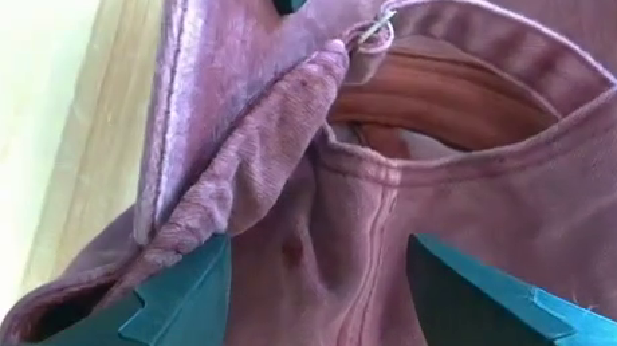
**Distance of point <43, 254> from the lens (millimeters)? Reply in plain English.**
The distance from the camera to point <43, 254> is 148 mm.

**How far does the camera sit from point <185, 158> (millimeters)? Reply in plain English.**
Point <185, 158> appears at a camera distance of 92 mm.

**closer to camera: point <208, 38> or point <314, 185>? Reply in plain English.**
Between point <208, 38> and point <314, 185>, the one closer to the camera is point <208, 38>.

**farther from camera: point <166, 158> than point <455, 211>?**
no

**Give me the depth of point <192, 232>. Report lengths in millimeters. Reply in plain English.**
The camera depth at point <192, 232> is 88 mm.

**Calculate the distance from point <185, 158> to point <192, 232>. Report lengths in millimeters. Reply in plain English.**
The segment joining point <185, 158> and point <192, 232> has a length of 16 mm.

